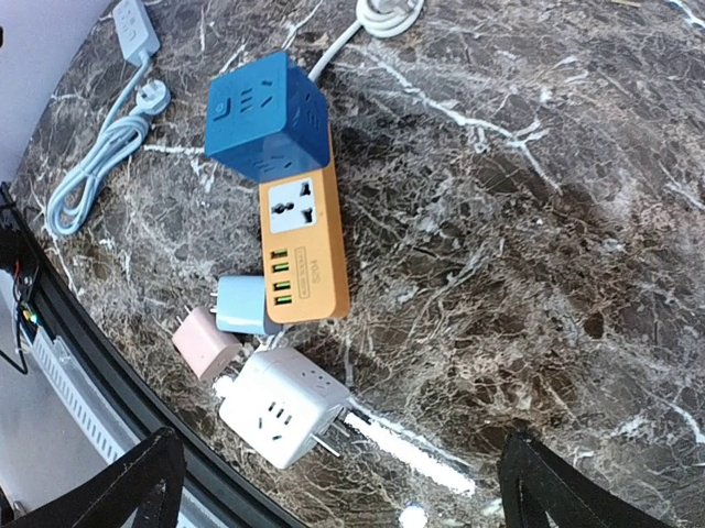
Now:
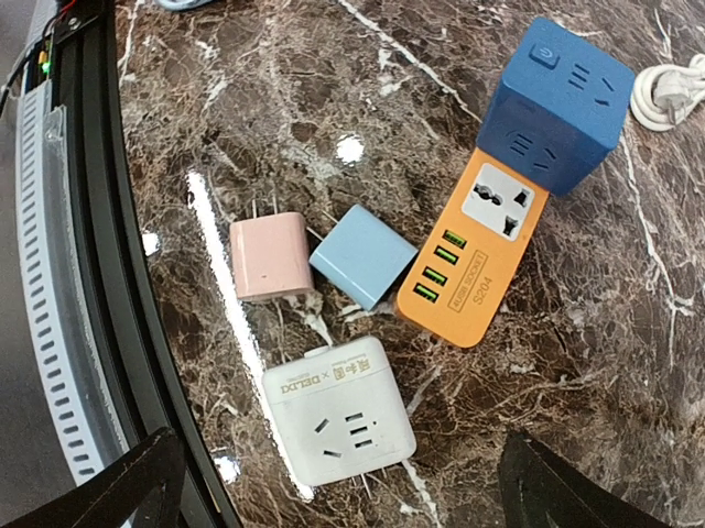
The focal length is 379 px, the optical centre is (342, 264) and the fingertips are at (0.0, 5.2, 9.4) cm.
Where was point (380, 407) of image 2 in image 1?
[282, 390]
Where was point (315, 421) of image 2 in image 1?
[256, 423]
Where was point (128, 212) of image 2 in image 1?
[131, 373]
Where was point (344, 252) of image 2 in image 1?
[230, 310]
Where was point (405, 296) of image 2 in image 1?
[273, 311]
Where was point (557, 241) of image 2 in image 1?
[372, 186]
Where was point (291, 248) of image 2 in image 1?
[204, 329]
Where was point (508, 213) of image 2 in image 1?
[301, 208]
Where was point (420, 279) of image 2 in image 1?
[275, 295]
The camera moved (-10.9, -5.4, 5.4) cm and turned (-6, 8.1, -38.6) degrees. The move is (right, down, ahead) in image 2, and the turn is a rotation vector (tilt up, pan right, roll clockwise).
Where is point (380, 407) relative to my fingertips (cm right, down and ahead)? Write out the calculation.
Match in image 1: (282, 390)
Lens distortion: small
Corrected for the turn = (282, 390) rotated by (6, -8.1, 38.6) degrees = (176, 271)
Shift in x = 176 − 380 = -204 px
Pixels from centre = 176 − 342 = -166 px
Depth = (focal length × move right − pixels from centre × move ahead) / shift = (379 × (-10.9) − (-166) × 5.4) / (-204) = (-4131.1 − (-896.4)) / (-204) = -3234.7 / (-204) = 15.9 cm
Right of the camera ≈ 1.7 cm
Down from the camera ≈ 6.3 cm
From the fingertips = (right, down, depth) − fingertips = (1.7, 6.3, 15.9) − (0.0, 5.2, 9.4) = (1.7, 1.1, 6.5) cm
Between the fingers? no
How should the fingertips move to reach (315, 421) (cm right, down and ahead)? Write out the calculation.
Match in image 1: (256, 423)
Lens distortion: too large to triangulate
Depth by eye ≈ 15.1 cm
Right of the camera ≈ -1.1 cm
Down from the camera ≈ 6.6 cm
From the fingertips = (right, down, depth) − fingertips = (-1.1, 6.6, 15.1) − (0.0, 5.2, 9.4) = (-1.1, 1.4, 5.7) cm
Between the fingers? no
